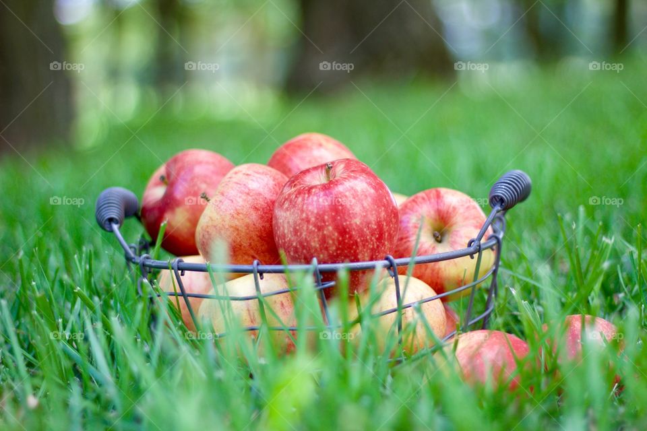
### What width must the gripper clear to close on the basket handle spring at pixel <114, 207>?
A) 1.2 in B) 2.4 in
A

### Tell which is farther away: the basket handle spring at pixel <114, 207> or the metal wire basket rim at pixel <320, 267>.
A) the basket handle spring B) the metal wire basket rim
A

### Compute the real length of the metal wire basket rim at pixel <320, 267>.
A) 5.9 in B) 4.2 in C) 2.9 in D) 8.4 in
D

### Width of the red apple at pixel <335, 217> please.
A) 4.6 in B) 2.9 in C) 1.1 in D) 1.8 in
B

